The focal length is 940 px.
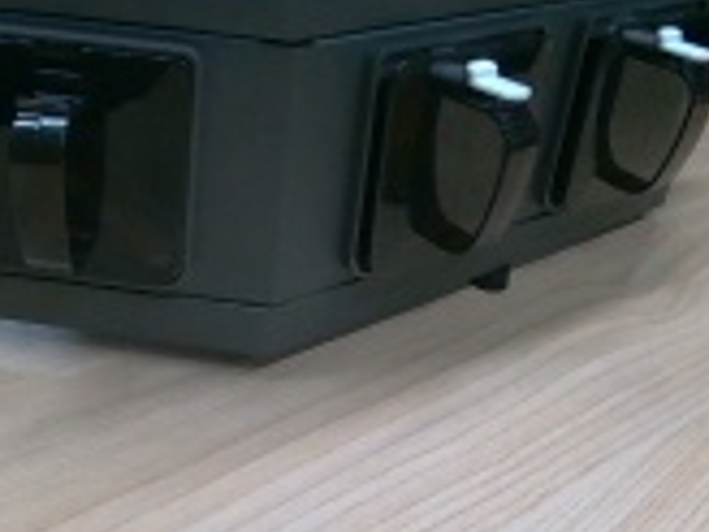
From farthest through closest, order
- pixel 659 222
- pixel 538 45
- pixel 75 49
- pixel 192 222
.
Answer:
pixel 659 222 → pixel 538 45 → pixel 192 222 → pixel 75 49

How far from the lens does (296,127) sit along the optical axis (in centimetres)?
33.1

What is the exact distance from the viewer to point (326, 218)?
0.365 metres

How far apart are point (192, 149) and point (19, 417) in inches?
4.65

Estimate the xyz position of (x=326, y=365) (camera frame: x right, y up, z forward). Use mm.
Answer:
(-13, -42, 394)

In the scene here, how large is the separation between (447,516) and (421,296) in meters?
0.139

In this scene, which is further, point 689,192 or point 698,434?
point 689,192

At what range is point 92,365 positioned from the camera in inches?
14.65

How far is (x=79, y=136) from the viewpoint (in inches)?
12.24

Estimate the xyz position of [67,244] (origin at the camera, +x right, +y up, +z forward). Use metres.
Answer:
(-0.101, 0.008, 0.322)

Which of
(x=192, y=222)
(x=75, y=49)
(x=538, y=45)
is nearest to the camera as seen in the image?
(x=75, y=49)

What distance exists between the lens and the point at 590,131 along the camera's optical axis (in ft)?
1.490

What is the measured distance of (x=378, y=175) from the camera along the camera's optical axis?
36.5 cm

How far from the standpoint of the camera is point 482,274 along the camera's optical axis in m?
0.466

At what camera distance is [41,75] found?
12.40 inches

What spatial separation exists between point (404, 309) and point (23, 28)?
0.207 meters

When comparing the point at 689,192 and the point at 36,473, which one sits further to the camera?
the point at 689,192

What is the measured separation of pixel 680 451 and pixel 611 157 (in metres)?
0.153

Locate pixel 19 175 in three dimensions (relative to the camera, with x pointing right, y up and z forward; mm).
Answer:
(-113, 30, 307)

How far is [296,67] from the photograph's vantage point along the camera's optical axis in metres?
0.319

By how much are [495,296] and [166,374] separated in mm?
171

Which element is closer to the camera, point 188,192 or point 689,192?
point 188,192

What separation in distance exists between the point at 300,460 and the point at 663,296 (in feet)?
0.769
